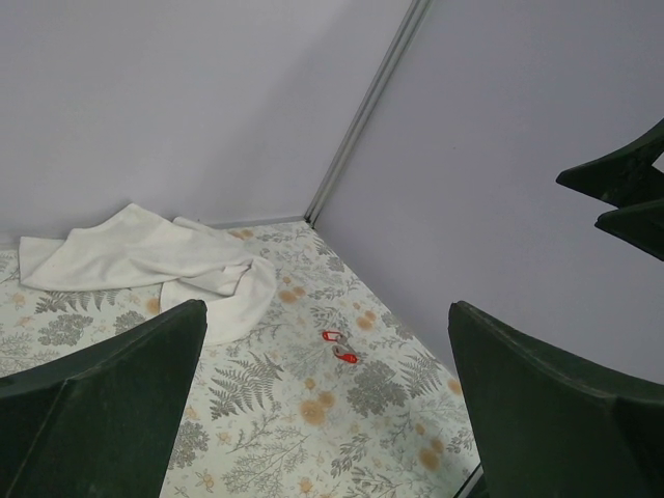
Operator: Please verify whether the lens is less than 100 centimetres from the spot at (x=101, y=54).
Robot: Yes
Operator: Along the viewing direction, how far away is the spot at (x=209, y=75), in centimetres? Leave out the unit.
Robot: 69.7
Operator: Give the depth of the spot at (x=545, y=427) relative to the camera. I need it in centimetres. Leave out the unit.
Robot: 8.3
Operator: Find the distance between the spot at (x=209, y=75) and the spot at (x=101, y=54). I need it in centimetres. Leave out the unit.
Robot: 17.4
Operator: What's the distance from my viewpoint to the spot at (x=37, y=177), in centimetres? Leave out the unit.
Robot: 62.3
Operator: Can you tell if the spot at (x=340, y=246) is closer to the camera than the spot at (x=114, y=239)?
Robot: No
Operator: What's the camera depth reading for the spot at (x=218, y=355), in centimetres? Leave out the unit.
Robot: 66.3
